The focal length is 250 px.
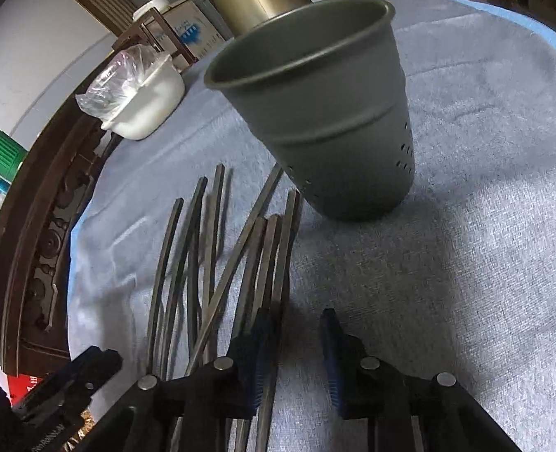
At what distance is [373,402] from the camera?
58 mm

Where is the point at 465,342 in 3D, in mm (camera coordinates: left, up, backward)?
(-87, -52, -84)

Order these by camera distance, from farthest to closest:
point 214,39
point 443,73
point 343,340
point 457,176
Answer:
point 214,39
point 443,73
point 457,176
point 343,340

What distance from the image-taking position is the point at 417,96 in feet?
0.525

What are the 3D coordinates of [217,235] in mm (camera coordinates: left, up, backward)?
(46, -7, -187)

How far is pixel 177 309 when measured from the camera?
177 millimetres

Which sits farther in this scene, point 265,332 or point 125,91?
point 125,91

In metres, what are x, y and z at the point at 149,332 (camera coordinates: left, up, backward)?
(0.109, -0.086, -0.178)

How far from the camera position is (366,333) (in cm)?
11.0

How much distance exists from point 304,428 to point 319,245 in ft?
0.341

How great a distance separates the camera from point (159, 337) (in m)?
0.177

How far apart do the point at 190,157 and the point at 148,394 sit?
9.93 inches

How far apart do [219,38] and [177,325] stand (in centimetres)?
264.3

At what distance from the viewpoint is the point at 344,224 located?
0.142 meters

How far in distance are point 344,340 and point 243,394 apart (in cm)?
4.4

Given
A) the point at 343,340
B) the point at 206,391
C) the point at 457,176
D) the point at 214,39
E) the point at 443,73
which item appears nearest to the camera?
the point at 206,391

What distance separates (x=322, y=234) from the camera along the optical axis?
14.6cm

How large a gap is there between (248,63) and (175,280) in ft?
0.510

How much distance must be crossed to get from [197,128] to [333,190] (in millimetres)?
249

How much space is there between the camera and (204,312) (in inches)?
6.19

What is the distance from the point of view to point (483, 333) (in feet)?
0.266

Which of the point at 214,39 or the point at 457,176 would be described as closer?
the point at 457,176

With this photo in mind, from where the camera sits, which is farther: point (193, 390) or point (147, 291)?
point (147, 291)
